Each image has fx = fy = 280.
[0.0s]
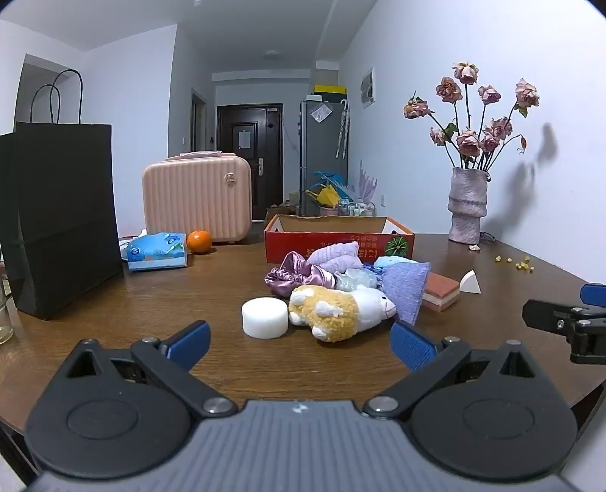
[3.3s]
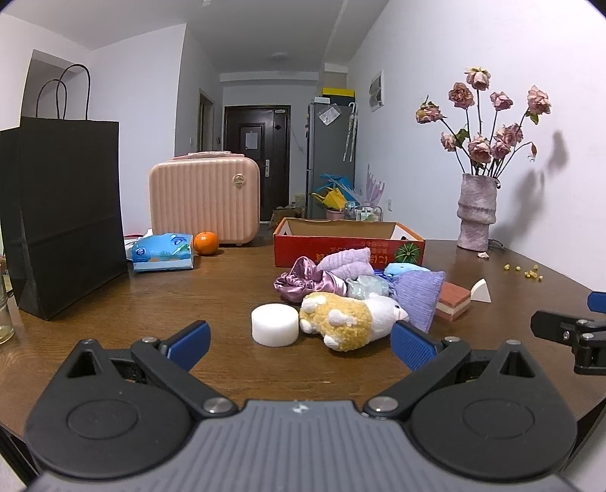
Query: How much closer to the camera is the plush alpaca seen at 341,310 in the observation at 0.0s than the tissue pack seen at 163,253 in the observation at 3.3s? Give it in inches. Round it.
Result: 9 inches
